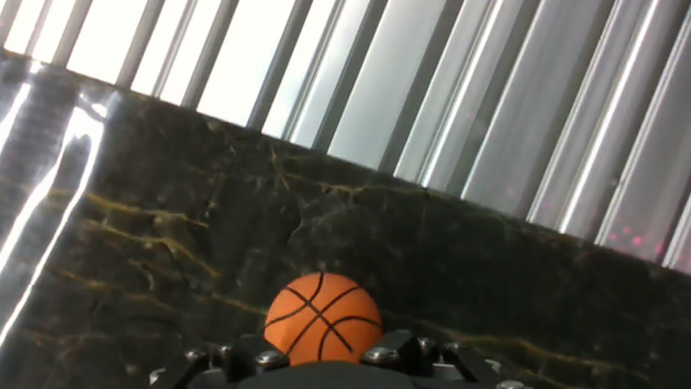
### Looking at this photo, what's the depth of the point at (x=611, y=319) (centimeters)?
32.4

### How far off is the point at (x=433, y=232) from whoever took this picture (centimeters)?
32.6

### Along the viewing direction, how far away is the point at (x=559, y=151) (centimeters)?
32.7

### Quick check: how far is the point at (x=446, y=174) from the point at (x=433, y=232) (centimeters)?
3.3

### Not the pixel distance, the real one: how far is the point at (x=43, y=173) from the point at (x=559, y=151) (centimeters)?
29.6

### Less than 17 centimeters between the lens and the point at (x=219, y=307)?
No

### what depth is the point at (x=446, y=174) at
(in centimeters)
32.8

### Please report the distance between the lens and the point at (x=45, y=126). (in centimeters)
33.1

